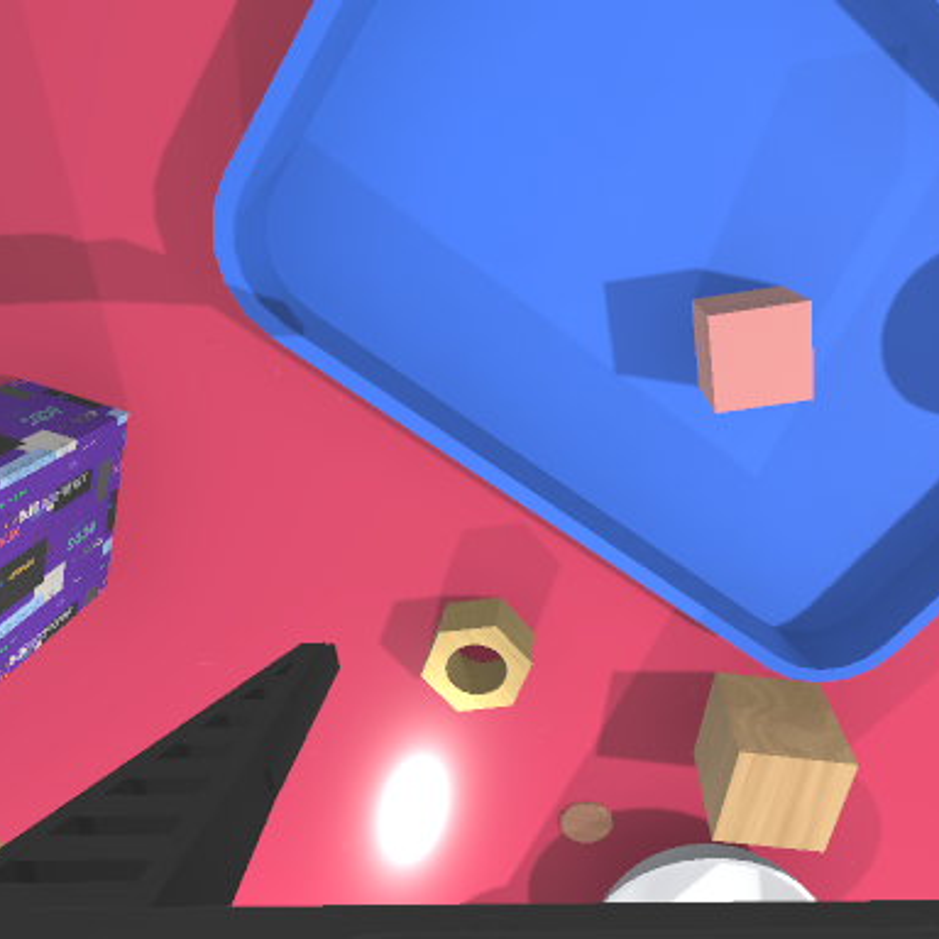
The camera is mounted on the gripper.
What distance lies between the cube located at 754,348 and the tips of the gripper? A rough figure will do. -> Approx. 5 inches.
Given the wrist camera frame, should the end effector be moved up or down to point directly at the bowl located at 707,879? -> Down.
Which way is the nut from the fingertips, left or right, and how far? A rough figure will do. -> 2 inches left.
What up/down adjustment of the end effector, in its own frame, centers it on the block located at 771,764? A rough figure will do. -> 5 inches down.
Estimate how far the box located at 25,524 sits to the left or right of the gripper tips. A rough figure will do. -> 7 inches left.
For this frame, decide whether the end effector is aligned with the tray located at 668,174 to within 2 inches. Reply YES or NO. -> NO.
